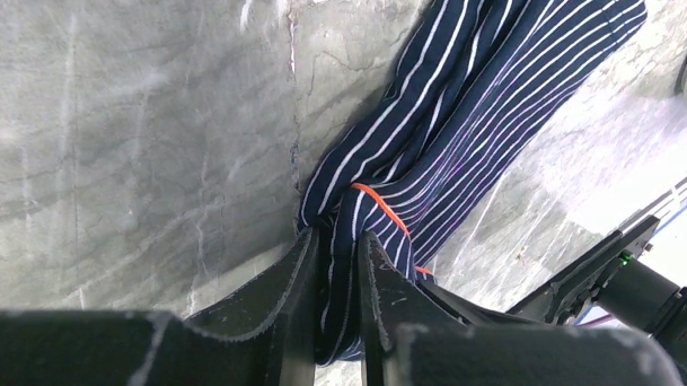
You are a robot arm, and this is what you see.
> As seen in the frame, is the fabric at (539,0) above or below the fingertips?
Above.
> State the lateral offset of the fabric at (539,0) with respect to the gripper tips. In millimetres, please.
Right: 68mm.
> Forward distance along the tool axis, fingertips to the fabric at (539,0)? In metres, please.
Approx. 0.067m.
